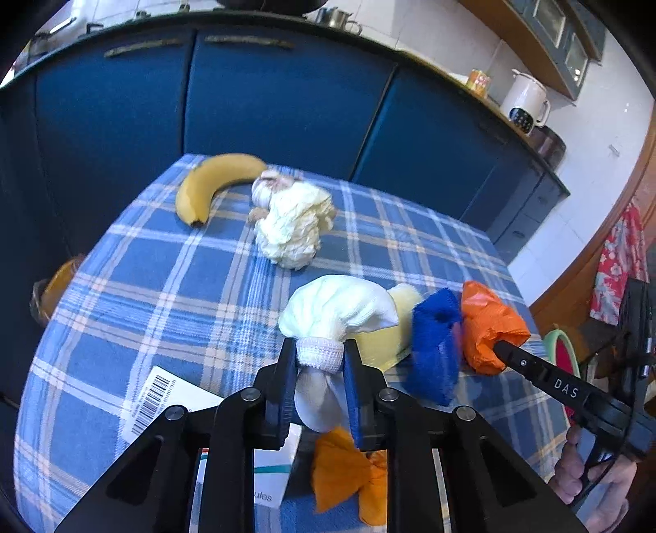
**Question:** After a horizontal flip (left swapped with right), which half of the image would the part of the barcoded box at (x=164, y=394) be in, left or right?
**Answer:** Right.

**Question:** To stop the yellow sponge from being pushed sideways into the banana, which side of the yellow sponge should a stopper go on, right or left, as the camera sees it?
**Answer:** Left.

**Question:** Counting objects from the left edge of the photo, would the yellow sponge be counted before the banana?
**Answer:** No.

